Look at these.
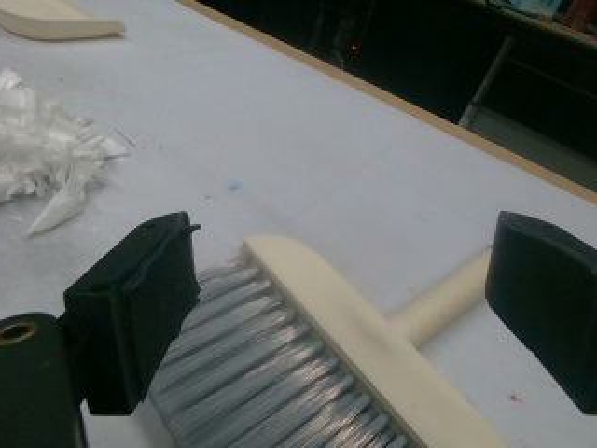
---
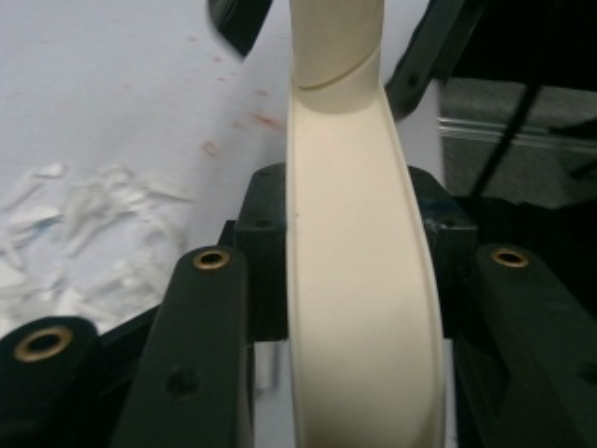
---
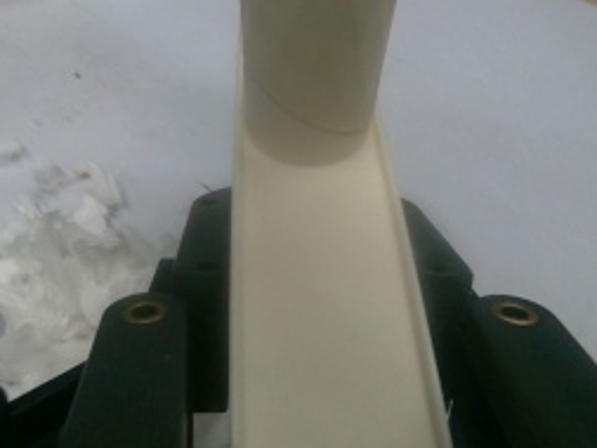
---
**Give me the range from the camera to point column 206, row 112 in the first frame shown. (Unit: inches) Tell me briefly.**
Somewhere near 13.6 inches.

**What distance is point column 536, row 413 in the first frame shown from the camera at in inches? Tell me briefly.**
Depth: 7.6 inches.

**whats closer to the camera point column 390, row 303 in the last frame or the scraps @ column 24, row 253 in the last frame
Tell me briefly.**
point column 390, row 303 in the last frame

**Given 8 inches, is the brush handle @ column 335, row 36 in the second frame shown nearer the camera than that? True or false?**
True.

